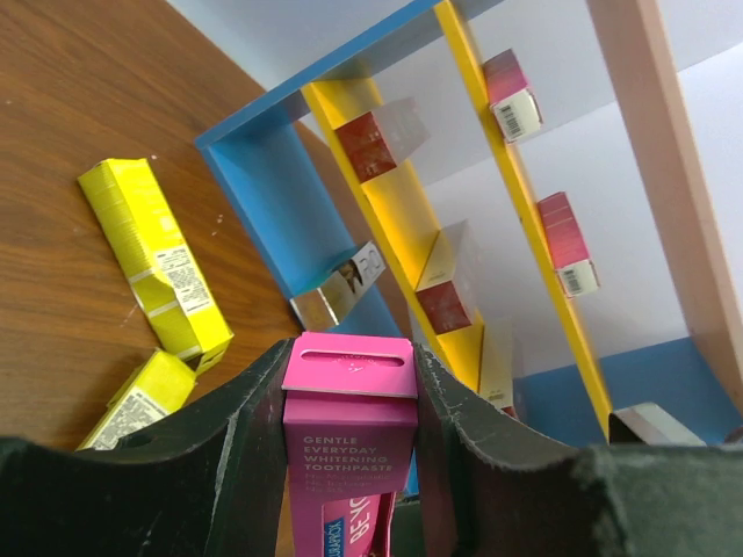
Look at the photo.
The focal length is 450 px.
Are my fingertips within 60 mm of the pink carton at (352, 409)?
yes
